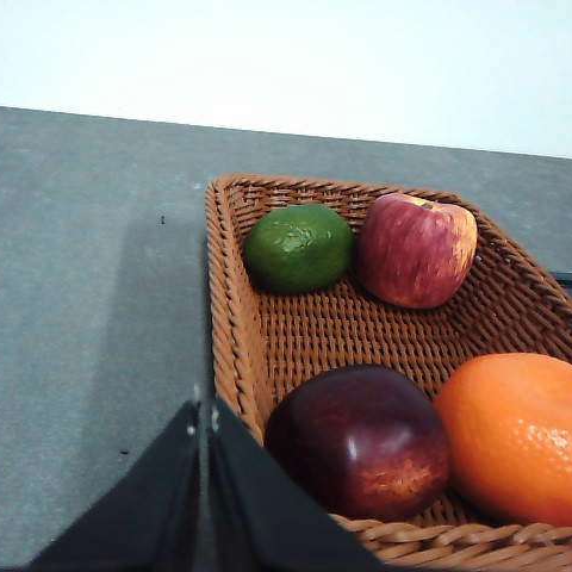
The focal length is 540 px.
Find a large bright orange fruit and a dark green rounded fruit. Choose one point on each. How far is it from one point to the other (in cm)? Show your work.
Large bright orange fruit: pixel (510, 435), depth ≈ 20.6 cm
Dark green rounded fruit: pixel (298, 247), depth ≈ 33.4 cm
Gap in the image plane ≈ 9.9 cm
Depth gap = 33.4 - 20.6 = 12.8 cm
Total distance = √(gap in the image plane² + depth gap²) = √(9.9² + 12.8²) = 16.2 cm
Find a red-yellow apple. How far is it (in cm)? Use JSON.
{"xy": [417, 249], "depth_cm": 32.7}
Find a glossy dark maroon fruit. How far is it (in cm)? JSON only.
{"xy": [360, 440], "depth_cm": 19.1}
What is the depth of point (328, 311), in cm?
35.4
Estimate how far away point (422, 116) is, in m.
0.711
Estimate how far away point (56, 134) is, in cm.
64.0
